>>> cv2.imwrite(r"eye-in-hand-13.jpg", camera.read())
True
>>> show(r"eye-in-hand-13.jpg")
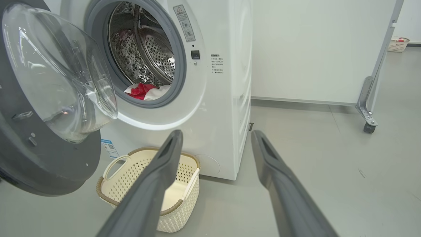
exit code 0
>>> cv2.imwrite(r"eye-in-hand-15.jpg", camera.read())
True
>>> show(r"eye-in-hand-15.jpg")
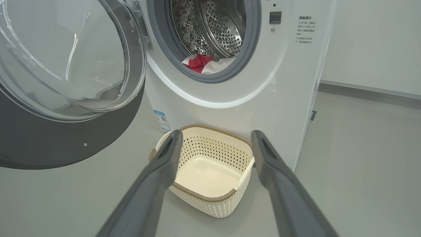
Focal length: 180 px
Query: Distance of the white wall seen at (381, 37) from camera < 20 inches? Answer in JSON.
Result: {"estimate": false}
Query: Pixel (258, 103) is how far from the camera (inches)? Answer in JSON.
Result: {"estimate_in": 18.0}
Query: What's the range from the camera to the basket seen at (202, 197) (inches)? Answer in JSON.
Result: {"estimate_in": 16.2}
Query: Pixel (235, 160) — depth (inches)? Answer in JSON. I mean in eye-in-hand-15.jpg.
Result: {"estimate_in": 22.3}
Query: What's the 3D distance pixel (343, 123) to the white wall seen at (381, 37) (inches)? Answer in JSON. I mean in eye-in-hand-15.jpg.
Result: {"estimate_in": 14.5}
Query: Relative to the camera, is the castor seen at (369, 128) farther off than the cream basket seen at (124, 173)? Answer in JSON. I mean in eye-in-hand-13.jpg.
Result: {"estimate": true}
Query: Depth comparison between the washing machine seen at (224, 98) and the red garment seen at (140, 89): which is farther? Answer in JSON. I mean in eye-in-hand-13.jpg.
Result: {"estimate": "red garment"}
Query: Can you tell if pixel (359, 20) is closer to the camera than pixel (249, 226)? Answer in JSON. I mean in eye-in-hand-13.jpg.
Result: {"estimate": false}
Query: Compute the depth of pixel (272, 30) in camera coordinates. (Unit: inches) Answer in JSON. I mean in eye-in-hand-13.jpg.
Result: {"estimate_in": 34.6}
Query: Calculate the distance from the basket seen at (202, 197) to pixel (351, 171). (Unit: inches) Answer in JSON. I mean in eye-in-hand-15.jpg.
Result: {"estimate_in": 19.4}
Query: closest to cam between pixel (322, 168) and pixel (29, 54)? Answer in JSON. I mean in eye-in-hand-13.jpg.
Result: {"estimate": "pixel (29, 54)"}
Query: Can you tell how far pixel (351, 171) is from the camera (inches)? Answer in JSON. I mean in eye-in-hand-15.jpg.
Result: {"estimate_in": 21.4}
